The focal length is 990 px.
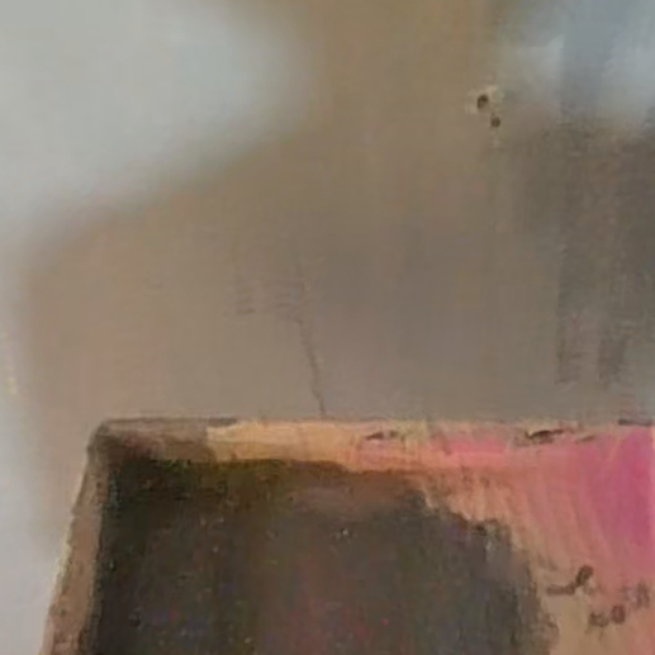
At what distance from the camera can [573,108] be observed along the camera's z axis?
2.304 feet

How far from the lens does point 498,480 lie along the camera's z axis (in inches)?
24.14

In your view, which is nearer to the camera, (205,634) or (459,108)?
(205,634)

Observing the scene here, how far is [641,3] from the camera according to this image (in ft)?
2.098

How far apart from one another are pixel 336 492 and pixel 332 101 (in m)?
0.256

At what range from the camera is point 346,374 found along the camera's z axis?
836mm

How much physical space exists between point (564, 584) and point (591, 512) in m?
0.048

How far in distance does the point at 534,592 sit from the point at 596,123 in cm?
34.6

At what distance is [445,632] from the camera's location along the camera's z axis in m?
0.576

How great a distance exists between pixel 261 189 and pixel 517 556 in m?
0.317

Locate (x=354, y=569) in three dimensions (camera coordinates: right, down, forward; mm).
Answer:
(17, 146, 604)

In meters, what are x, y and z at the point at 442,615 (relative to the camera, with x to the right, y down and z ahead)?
(0.068, 0.168, 0.582)

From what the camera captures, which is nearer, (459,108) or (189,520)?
(189,520)

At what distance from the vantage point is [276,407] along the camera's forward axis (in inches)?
33.48

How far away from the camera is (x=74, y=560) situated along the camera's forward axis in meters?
0.580

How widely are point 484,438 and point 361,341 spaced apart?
22.1 centimetres

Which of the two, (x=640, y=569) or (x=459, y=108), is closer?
(x=640, y=569)

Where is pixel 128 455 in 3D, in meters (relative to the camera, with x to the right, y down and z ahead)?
(-0.122, 0.079, 0.625)

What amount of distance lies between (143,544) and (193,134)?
0.871 feet

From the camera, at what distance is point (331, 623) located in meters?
0.590

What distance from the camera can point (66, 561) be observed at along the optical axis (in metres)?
0.581
